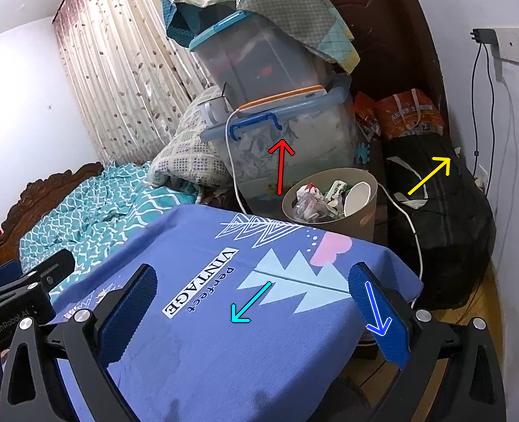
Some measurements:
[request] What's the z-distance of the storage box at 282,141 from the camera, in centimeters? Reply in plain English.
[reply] 62.3 cm, roughly.
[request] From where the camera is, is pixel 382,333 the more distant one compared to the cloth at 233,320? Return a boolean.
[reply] False
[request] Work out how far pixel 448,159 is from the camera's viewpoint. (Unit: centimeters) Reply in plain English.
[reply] Roughly 67.2 cm.
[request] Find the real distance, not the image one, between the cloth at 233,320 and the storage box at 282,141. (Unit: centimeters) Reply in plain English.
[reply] About 48.7 cm.
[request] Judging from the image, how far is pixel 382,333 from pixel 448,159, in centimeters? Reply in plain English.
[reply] ~93.7 cm
